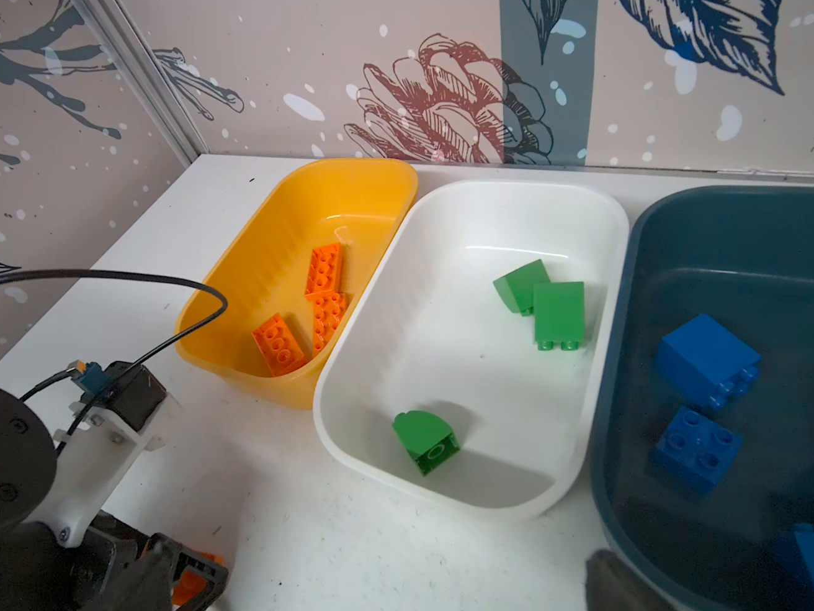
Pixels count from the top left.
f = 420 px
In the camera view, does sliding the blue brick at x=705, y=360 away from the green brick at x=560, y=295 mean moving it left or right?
Right.
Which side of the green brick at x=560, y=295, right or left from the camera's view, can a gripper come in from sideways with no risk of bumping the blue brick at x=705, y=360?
Left.
